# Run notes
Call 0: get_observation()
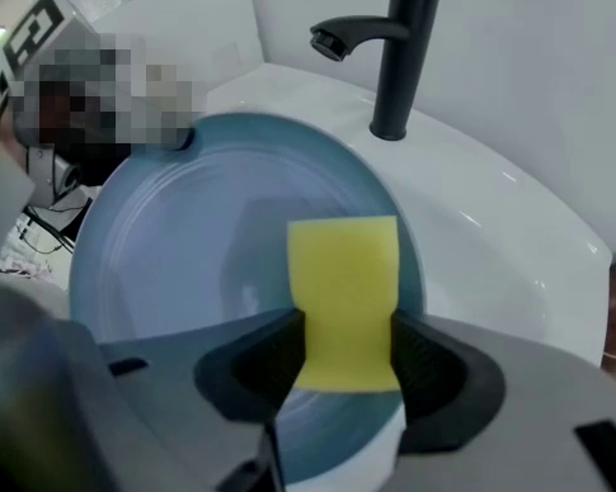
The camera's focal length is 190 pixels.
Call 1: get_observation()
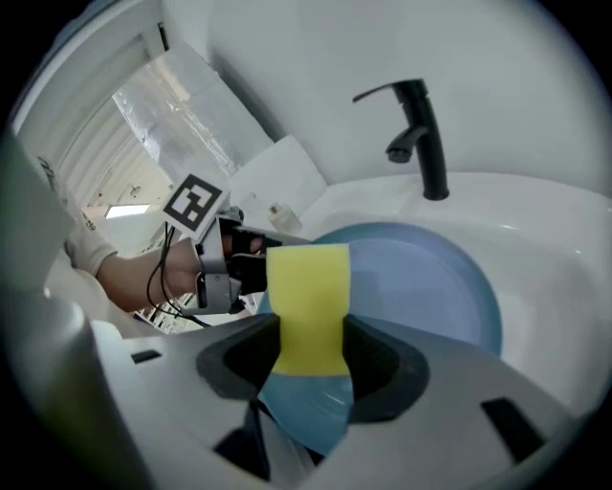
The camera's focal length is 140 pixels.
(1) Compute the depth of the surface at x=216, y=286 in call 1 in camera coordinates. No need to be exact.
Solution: From where the picture was taken, the surface at x=216, y=286 in call 1 is about 14 centimetres away.
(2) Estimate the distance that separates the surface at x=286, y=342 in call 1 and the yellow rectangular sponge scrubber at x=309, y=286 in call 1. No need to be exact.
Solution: The straight-line distance between the surface at x=286, y=342 in call 1 and the yellow rectangular sponge scrubber at x=309, y=286 in call 1 is 5 centimetres.
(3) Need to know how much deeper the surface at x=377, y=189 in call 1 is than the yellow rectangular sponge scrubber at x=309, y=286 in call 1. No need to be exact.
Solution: Compared with the yellow rectangular sponge scrubber at x=309, y=286 in call 1, the surface at x=377, y=189 in call 1 is farther from the lens by 21 centimetres.
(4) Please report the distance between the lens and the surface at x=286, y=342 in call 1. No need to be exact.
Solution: The surface at x=286, y=342 in call 1 has a depth from the camera of 9 centimetres.
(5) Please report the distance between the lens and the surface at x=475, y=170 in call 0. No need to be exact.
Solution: The camera is separated from the surface at x=475, y=170 in call 0 by 14 centimetres.
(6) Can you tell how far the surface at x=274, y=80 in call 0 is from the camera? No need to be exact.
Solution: The camera is separated from the surface at x=274, y=80 in call 0 by 28 centimetres.
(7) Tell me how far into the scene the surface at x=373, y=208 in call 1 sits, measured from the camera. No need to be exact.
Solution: From the look of it, the surface at x=373, y=208 in call 1 is 28 centimetres from the camera.
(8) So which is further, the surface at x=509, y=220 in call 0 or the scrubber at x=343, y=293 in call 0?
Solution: When the surface at x=509, y=220 in call 0 and the scrubber at x=343, y=293 in call 0 are compared by camera distance, the farther is the surface at x=509, y=220 in call 0.
